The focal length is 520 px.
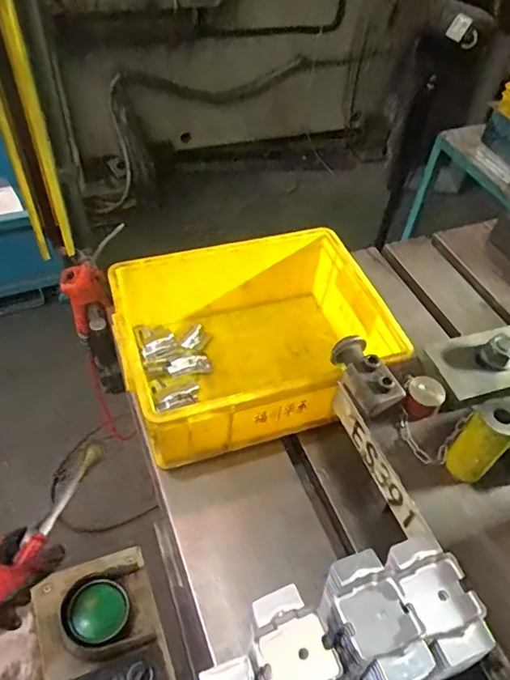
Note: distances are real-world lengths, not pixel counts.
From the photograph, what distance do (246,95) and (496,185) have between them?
68.08 inches

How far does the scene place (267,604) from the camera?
40.1 cm

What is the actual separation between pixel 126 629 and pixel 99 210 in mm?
2300

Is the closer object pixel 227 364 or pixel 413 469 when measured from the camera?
pixel 413 469

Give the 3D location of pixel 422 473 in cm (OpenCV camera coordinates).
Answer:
(17.5, 14.1, 54.1)

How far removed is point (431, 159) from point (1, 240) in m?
1.476

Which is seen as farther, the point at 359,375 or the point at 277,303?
the point at 277,303

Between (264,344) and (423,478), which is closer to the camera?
(423,478)

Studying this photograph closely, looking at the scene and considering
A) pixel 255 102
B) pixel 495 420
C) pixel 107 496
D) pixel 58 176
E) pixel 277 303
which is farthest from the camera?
pixel 255 102

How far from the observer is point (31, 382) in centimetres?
167.4

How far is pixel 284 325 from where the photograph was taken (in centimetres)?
81.6

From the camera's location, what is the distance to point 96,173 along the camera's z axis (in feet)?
7.641

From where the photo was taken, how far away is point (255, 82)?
262.3cm

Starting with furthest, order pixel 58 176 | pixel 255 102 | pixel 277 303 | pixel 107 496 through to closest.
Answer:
pixel 255 102 → pixel 107 496 → pixel 277 303 → pixel 58 176

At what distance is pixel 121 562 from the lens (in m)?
0.692

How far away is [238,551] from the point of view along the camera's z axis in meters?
0.605

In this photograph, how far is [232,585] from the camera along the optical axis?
1.918 feet

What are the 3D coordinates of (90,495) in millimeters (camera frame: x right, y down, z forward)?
(-520, 490, 1628)

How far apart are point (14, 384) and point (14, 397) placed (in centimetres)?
4.0

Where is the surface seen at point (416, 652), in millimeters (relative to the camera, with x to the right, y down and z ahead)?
(114, 221, 365)

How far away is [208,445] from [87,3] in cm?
197.5

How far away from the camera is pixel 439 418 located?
57.3 centimetres

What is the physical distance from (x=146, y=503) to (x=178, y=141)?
1.885 metres
